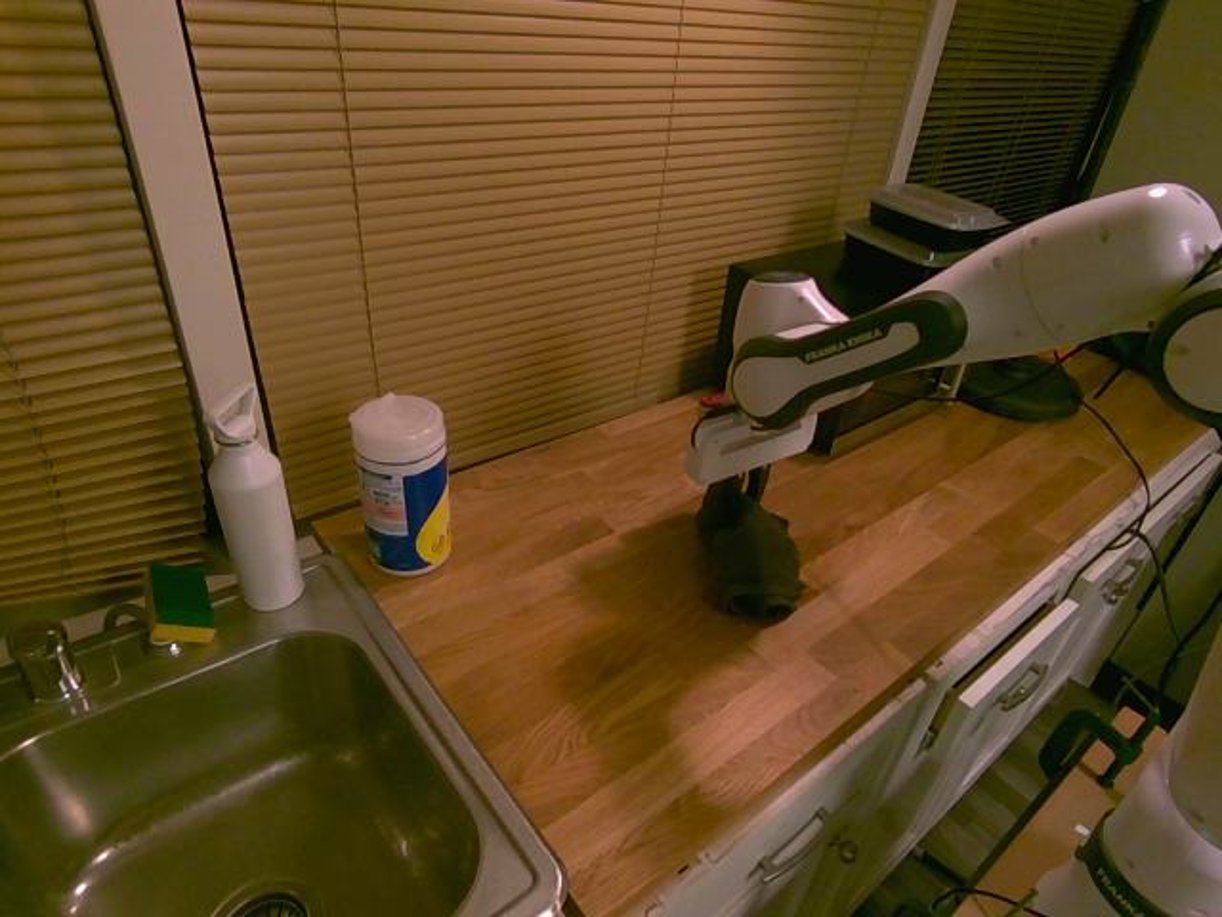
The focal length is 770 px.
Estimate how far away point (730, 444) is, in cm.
94.3
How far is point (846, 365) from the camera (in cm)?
71.2
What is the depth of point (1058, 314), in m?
0.60
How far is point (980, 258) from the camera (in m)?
0.65
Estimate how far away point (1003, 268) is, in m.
0.63
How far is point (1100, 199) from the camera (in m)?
0.58
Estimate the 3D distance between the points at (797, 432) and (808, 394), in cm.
26.1
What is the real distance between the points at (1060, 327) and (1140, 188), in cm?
11.0
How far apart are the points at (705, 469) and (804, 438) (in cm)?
16.9
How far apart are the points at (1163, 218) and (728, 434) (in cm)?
48.1
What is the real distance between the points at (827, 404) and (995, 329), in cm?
19.9
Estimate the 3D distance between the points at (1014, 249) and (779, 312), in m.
0.27
